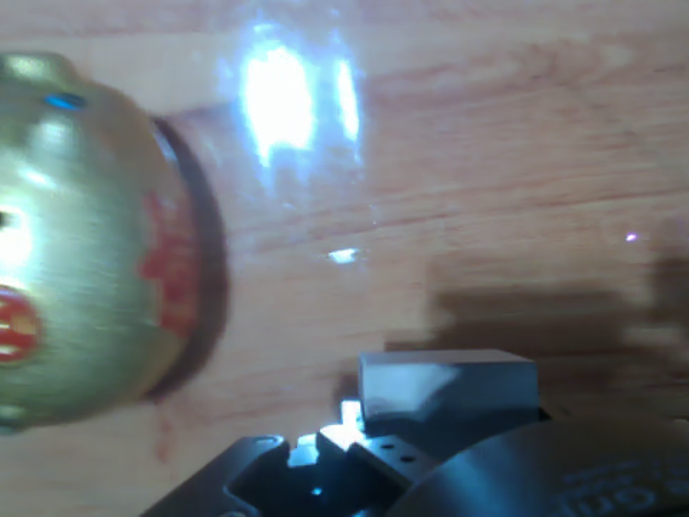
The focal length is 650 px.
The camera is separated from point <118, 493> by 37 cm.
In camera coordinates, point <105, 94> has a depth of 28 cm.
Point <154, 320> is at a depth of 27 cm.
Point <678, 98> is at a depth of 33 cm.
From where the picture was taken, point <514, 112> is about 34 cm away.
